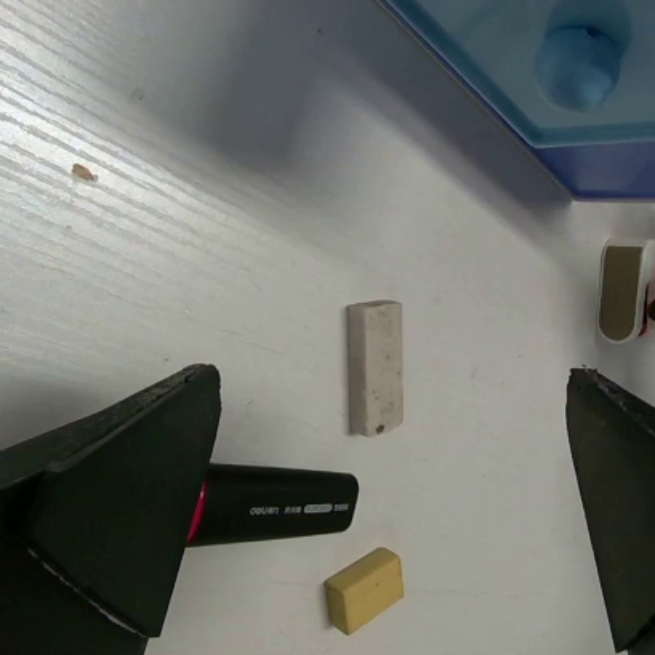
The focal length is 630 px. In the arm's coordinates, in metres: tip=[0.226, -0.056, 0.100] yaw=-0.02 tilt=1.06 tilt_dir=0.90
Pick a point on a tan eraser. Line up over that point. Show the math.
Tan eraser: pixel (365, 588)
Where the gripper would land: (200, 339)
Gap right in the image ≈ 0.065 m
Gap up in the image ≈ -0.113 m
Image right, in the arm's axes = (cos(yaw), sin(yaw)) = (cos(-0.02), sin(-0.02)) = (1.000, -0.020)
Image up, in the arm's axes = (-sin(yaw), cos(yaw)) = (0.020, 1.000)
Move = gap right × image right + gap up × image up = 0.065 × (1.000, -0.020) + (-0.113) × (0.020, 1.000) = (0.063, -0.114) m
Goal = tip + move = (0.226, -0.056) + (0.063, -0.114) = (0.289, -0.170) m
Length of the move = √(0.063² + (-0.114)²) = 0.130 m
Lined up to begin with (within 0.02 m)? 0.130 ≥ 0.02, so no
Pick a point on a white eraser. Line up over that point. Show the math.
White eraser: pixel (372, 324)
Where the gripper would land: (200, 339)
Gap right in the image ≈ 0.068 m
Gap up in the image ≈ -0.001 m
Image right, in the arm's axes = (cos(yaw), sin(yaw)) = (cos(-0.02), sin(-0.02)) = (1.000, -0.020)
Image up, in the arm's axes = (-sin(yaw), cos(yaw)) = (0.020, 1.000)
Move = gap right × image right + gap up × image up = 0.068 × (1.000, -0.020) + (-0.001) × (0.020, 1.000) = (0.068, -0.002) m
Goal = tip + move = (0.226, -0.056) + (0.068, -0.002) = (0.294, -0.058) m
Length of the move = √(0.068² + (-0.002)²) = 0.068 m
Lined up to begin with (within 0.02 m)? 0.068 ≥ 0.02, so no
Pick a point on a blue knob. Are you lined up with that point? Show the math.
Blue knob: pixel (578, 60)
Where the gripper would land: (200, 339)
Gap right in the image ≈ 0.026 m
Gap up in the image ≈ 0.073 m
Image right, in the arm's axes = (cos(yaw), sin(yaw)) = (cos(-0.02), sin(-0.02)) = (1.000, -0.020)
Image up, in the arm's axes = (-sin(yaw), cos(yaw)) = (0.020, 1.000)
Move = gap right × image right + gap up × image up = 0.026 × (1.000, -0.020) + 0.073 × (0.020, 1.000) = (0.027, 0.072) m
Goal = tip + move = (0.226, -0.056) + (0.027, 0.072) = (0.253, 0.016) m
Length of the move = √(0.027² + 0.072²) = 0.077 m
Lined up (within 0.02 m)? 0.077 ≥ 0.02, so no
